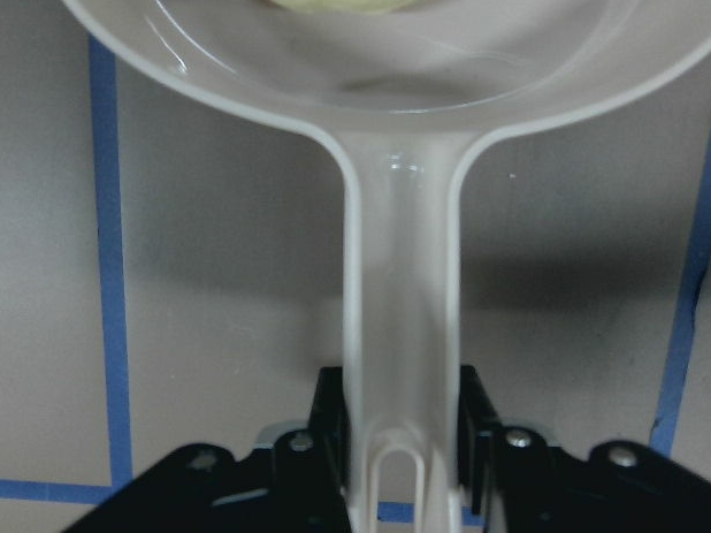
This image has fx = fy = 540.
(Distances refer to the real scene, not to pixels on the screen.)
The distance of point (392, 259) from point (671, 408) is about 15.8 centimetres.
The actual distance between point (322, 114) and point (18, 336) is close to 15.8 centimetres.
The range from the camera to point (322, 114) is 18.6 centimetres.
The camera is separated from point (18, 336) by 22.5 centimetres.
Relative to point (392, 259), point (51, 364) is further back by 7.5 centimetres.
